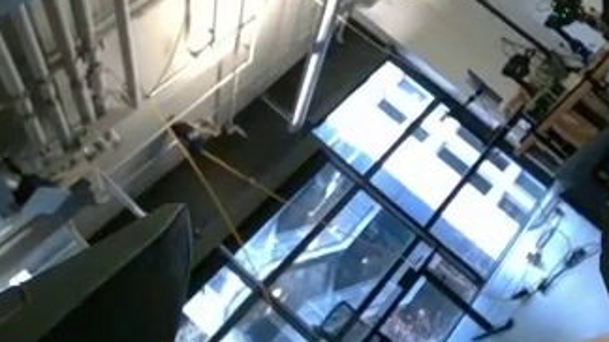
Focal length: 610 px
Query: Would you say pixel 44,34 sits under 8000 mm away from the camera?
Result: yes
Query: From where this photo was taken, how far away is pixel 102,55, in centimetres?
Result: 359.8
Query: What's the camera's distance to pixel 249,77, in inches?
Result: 190.3
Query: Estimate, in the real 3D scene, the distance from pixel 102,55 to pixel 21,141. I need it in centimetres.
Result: 70.1
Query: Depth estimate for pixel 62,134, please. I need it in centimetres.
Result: 382.6
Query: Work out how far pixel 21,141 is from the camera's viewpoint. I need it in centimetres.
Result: 369.4
